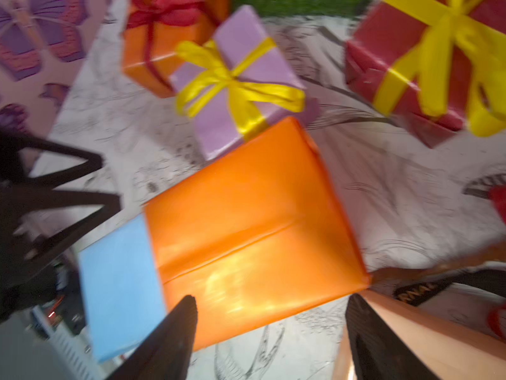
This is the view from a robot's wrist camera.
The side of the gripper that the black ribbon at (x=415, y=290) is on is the right.
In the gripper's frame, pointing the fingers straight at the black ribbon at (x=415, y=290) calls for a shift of 15 centimetres to the right and 11 centimetres down.
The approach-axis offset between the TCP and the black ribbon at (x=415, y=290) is 10 centimetres.
